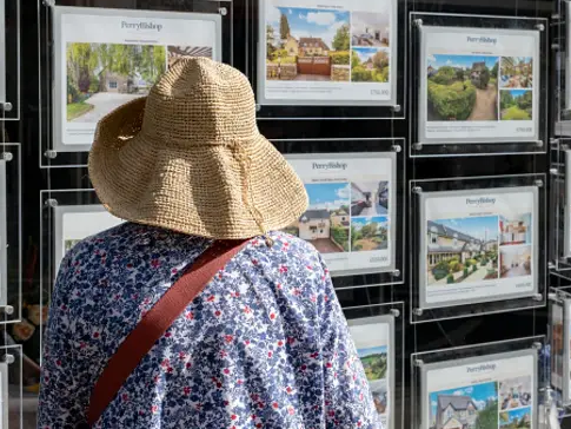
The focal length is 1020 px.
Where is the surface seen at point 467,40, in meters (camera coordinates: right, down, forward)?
(0.91, -0.86, 5.08)

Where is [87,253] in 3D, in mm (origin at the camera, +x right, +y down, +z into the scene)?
(-470, 94, 2419)

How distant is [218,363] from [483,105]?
3.21 meters

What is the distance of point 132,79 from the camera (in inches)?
167

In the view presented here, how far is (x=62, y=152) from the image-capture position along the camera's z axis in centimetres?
415

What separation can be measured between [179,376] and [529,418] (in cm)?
365

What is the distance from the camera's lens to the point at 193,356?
231cm

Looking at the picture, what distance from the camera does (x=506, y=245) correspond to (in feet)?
17.5

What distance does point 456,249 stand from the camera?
16.9 feet

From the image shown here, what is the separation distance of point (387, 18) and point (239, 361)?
2.86 meters

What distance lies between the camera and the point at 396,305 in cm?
500

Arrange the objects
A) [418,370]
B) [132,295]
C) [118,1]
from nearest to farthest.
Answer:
[132,295] < [118,1] < [418,370]

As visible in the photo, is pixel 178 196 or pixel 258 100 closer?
pixel 178 196

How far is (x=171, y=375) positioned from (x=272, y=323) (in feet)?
0.86

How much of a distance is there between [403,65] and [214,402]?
2908mm

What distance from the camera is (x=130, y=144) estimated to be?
2.61 m

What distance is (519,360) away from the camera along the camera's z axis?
5.46m

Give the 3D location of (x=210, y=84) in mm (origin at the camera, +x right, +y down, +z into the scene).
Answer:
(-182, -313, 2451)

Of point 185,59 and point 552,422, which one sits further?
point 552,422

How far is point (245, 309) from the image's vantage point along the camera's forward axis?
233 cm

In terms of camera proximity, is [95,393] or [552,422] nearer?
[95,393]

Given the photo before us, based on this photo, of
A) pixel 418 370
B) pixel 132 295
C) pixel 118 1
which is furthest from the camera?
pixel 418 370

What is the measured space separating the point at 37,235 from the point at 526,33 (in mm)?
2706
